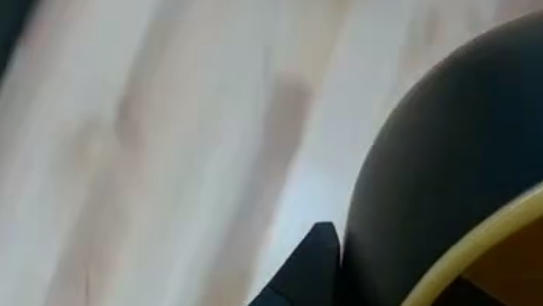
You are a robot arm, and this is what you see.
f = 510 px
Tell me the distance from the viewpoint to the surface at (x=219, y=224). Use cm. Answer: The camera is 33.3 centimetres from the surface at (x=219, y=224).
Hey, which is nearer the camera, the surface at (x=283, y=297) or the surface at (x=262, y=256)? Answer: Looks like the surface at (x=283, y=297).
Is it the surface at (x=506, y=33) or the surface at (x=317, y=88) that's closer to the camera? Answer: That would be the surface at (x=506, y=33).
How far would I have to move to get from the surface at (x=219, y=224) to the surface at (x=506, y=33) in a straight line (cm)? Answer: About 26.4 centimetres apart.
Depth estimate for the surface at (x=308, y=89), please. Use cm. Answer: Roughly 33.8 centimetres.
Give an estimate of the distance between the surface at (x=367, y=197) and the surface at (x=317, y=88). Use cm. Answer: The distance is about 25.1 centimetres.
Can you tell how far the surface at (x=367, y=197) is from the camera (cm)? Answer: The depth is 9.1 centimetres.
